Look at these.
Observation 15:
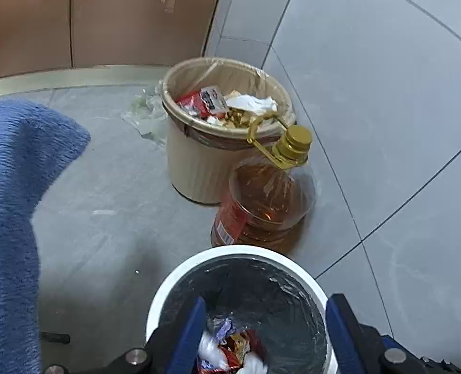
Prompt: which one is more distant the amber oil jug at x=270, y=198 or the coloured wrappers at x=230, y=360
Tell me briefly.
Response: Farther: the amber oil jug

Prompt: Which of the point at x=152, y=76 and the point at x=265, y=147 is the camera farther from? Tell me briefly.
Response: the point at x=152, y=76

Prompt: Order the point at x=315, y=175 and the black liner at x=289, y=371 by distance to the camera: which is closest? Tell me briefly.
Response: The black liner at x=289, y=371, it seems.

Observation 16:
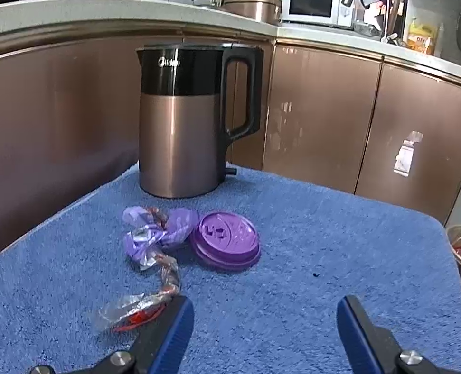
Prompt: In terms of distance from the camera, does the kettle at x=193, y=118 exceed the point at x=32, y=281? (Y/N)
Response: Y

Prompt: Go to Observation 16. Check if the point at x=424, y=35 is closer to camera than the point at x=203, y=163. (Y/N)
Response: N

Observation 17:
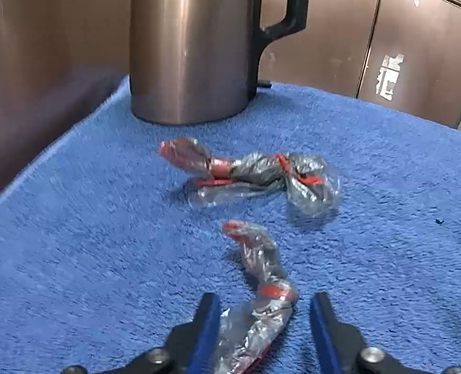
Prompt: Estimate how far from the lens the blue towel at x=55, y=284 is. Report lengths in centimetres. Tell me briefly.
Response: I'd estimate 15.7 cm.

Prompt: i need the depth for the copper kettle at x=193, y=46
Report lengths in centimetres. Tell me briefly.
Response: Around 26.4 cm.

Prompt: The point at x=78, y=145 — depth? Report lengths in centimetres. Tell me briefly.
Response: It's roughly 28.0 cm from the lens.

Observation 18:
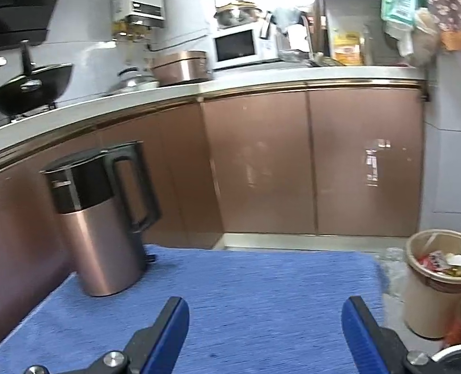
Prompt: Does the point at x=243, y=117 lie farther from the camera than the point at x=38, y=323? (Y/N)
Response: Y

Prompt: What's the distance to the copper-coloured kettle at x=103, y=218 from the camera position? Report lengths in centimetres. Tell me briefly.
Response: Approximately 45.4 cm.

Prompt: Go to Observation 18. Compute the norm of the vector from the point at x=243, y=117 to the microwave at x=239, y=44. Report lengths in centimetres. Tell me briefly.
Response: roughly 69.3 cm

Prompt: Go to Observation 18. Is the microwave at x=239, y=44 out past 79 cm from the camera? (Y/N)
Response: Y

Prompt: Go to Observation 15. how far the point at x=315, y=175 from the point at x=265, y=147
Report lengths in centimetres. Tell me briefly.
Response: 13.3 cm or so.

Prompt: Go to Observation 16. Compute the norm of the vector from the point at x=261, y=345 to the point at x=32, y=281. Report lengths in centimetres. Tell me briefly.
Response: Looks like 27.7 cm.

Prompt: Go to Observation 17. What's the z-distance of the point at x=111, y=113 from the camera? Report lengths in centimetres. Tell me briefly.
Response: Roughly 33.2 cm.

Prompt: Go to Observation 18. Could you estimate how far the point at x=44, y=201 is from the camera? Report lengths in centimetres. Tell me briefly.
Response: It's roughly 55.8 cm from the lens.

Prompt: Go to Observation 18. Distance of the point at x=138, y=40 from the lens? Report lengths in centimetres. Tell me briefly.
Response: Looks like 159.8 cm.

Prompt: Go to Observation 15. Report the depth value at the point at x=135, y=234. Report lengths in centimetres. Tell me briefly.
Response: Around 65.0 cm.

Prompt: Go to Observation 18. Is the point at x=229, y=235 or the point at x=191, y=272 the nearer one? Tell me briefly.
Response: Closer: the point at x=191, y=272

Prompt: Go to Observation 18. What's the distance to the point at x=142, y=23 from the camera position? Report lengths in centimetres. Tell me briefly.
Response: It's roughly 148.6 cm from the lens.

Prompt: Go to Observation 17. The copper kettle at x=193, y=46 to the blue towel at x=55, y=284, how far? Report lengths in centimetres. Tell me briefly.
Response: Just about 23.7 cm.

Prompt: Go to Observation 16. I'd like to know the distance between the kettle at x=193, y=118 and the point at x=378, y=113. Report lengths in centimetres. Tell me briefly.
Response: It comes to 90.4 cm.

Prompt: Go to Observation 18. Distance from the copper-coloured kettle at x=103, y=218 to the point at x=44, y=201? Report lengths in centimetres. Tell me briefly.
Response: The distance is about 23.2 cm.

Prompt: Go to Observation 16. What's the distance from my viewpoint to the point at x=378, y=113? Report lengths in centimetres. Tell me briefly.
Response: I'd say 103.9 cm.

